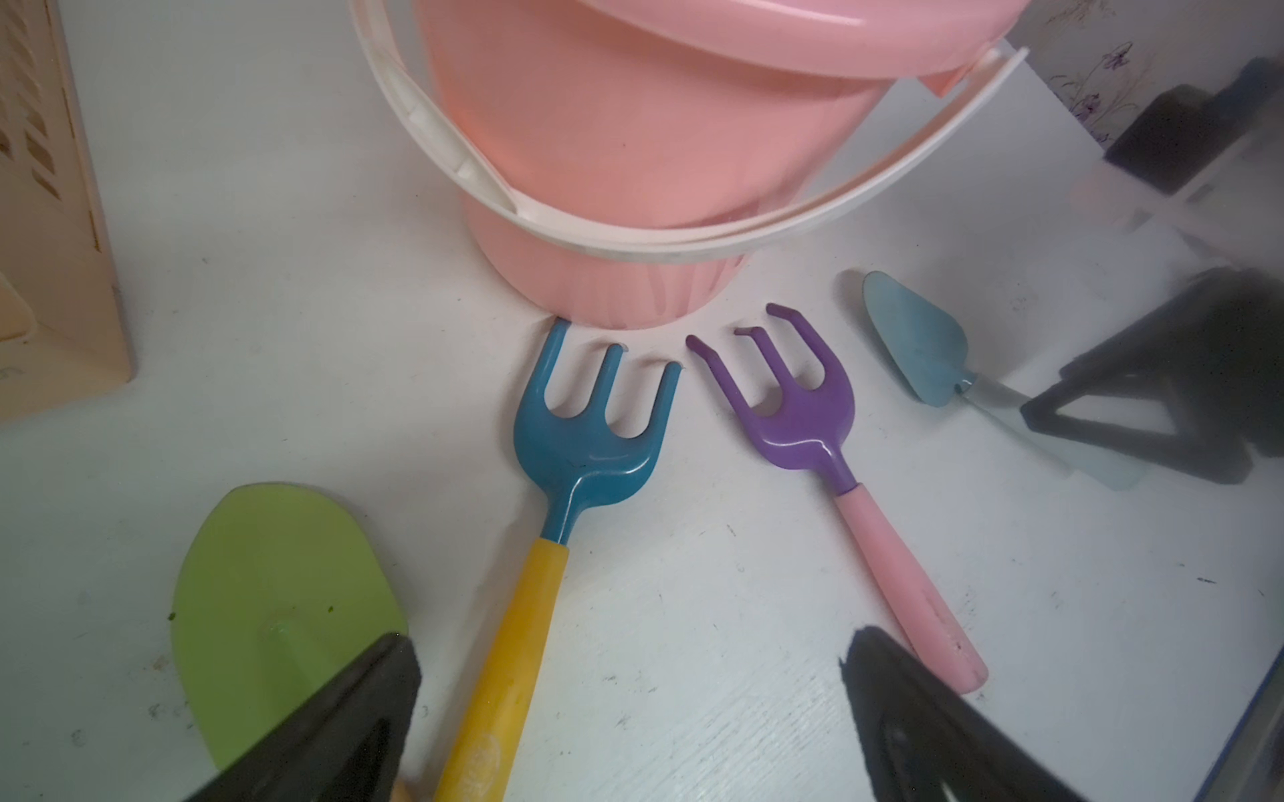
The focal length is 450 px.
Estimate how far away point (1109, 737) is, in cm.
24.9
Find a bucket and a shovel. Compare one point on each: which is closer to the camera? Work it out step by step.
Bucket: pixel (630, 131), depth: about 12.5 cm
Shovel: pixel (925, 338), depth: about 30.1 cm
Compare the depths: 12.5 < 30.1
Closer: bucket
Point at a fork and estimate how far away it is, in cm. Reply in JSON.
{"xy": [800, 436], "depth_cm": 24.5}
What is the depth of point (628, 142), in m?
0.127
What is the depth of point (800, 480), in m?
0.257
